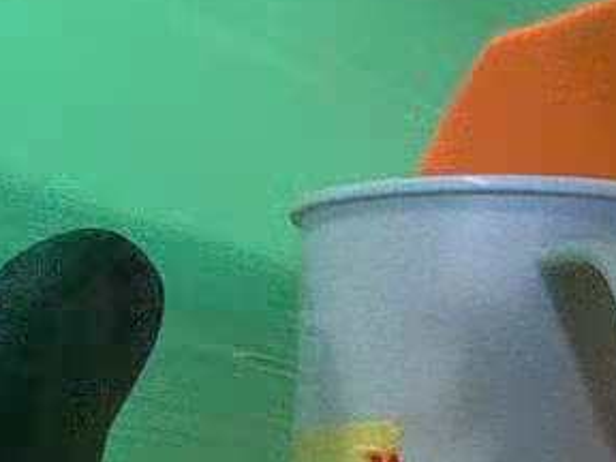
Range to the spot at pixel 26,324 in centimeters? about 7.5 cm
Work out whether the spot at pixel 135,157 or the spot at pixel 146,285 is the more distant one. the spot at pixel 135,157
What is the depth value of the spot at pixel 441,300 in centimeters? about 11.9 cm
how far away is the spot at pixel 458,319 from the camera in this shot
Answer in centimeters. about 11.8 cm
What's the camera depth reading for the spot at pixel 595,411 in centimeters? about 11.3 cm
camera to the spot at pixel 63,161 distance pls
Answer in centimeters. about 17.8 cm
